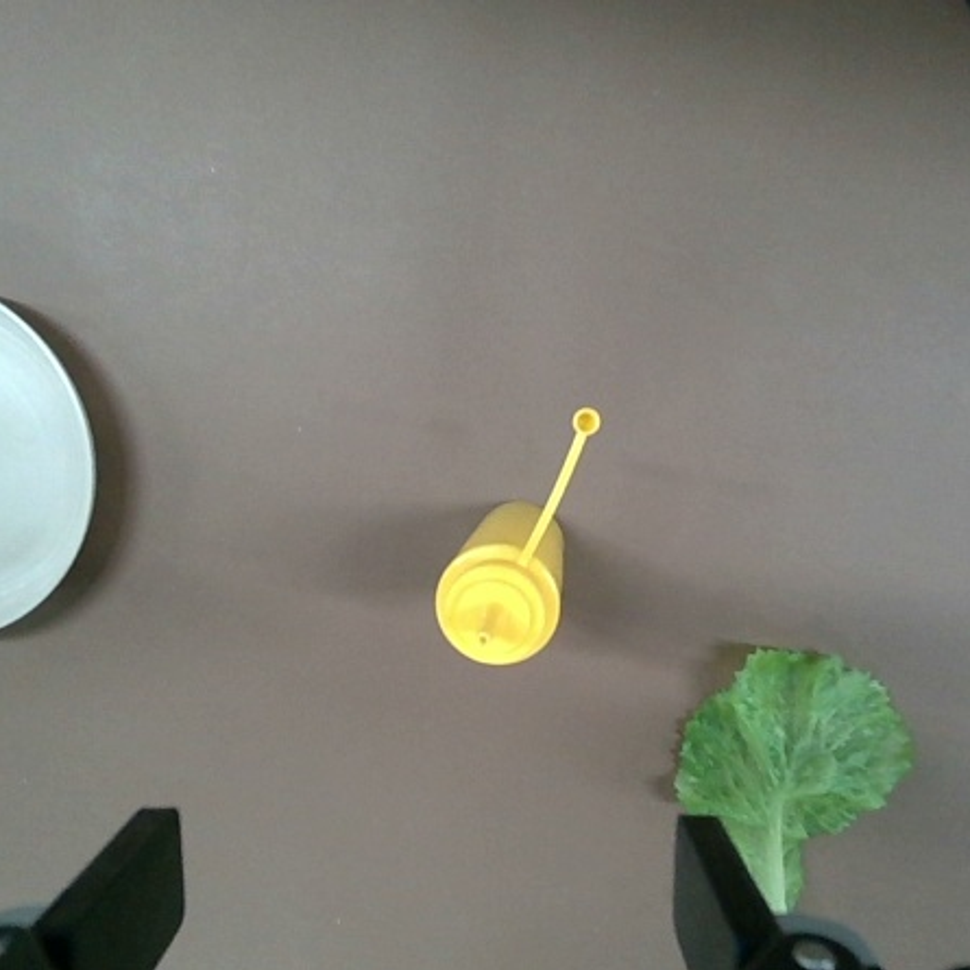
Query: left or right of the gripper, the yellow squeeze bottle seen at (502, 587)?
Result: Right.
Query: 400 millimetres forward along the gripper axis — would that still leave it short of the green lettuce leaf seen at (798, 750)?
Result: No.
Query: Still short of the yellow squeeze bottle seen at (502, 587) after the jaws advance 400 millimetres straight ahead?
Result: No.
Query: Which direction and how far sideways to align the fingertips with the green lettuce leaf seen at (798, 750)?
Result: 176 millimetres to the right.
